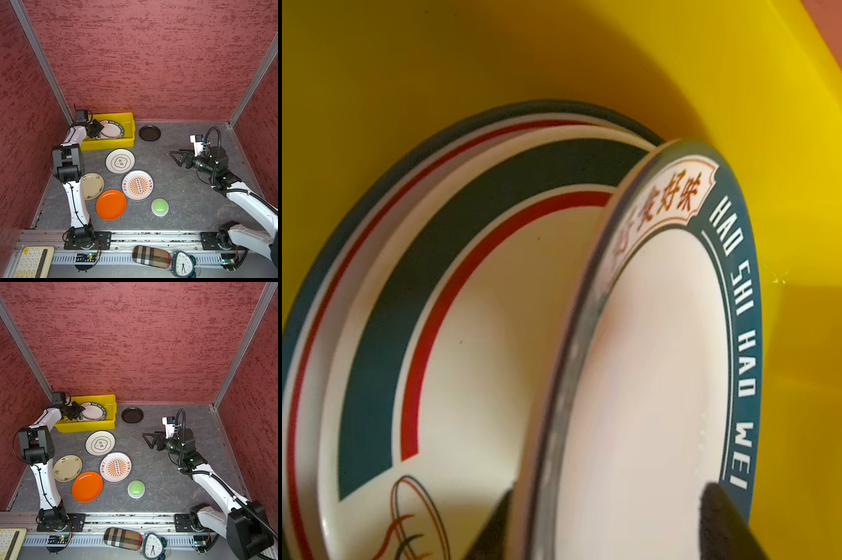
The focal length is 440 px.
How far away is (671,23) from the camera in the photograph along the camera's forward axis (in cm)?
13.0

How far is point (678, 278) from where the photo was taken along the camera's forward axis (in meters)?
0.140

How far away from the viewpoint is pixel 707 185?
127mm

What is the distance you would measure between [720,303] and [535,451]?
0.390ft

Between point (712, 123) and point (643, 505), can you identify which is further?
point (712, 123)

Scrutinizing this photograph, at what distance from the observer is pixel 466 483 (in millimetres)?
146

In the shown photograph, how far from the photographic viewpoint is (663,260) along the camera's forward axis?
5.10 inches

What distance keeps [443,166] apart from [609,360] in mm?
71

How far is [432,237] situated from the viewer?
130 millimetres

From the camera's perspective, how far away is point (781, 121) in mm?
149

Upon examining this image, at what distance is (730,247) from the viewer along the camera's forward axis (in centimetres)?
15.5

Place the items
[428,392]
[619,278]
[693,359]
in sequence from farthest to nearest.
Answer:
[693,359]
[428,392]
[619,278]

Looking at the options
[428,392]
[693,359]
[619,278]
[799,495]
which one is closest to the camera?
[619,278]

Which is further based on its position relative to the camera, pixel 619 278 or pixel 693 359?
pixel 693 359

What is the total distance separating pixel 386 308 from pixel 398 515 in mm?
54

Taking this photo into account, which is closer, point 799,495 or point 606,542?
point 606,542

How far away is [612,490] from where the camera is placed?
0.127 meters

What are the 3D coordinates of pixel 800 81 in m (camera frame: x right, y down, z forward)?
(0.075, -0.059, 0.130)

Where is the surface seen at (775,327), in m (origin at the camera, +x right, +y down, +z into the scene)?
(0.139, 0.028, 0.277)

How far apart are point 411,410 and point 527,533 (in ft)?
0.251

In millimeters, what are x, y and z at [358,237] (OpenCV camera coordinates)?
(-52, -11, 124)

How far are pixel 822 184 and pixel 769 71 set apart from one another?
0.064 metres

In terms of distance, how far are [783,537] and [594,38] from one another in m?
0.252
